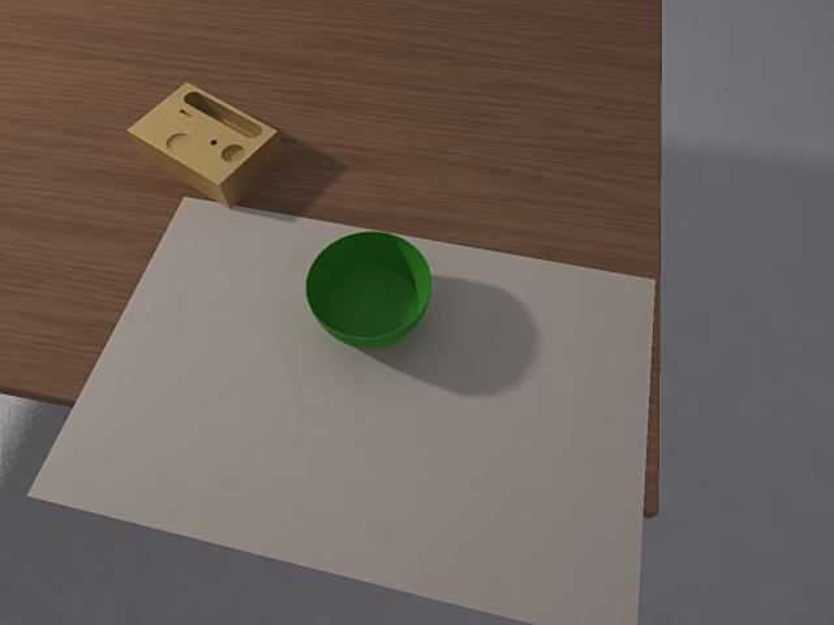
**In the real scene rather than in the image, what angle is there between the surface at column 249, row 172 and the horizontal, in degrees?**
90°

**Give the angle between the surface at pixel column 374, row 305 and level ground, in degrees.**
0°

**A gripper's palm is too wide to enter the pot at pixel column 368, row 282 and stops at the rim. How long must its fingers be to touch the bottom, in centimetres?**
5 cm

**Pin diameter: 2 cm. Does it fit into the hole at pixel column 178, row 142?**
yes

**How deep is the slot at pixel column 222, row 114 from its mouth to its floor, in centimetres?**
3 cm

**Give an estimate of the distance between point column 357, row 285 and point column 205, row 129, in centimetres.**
30 cm

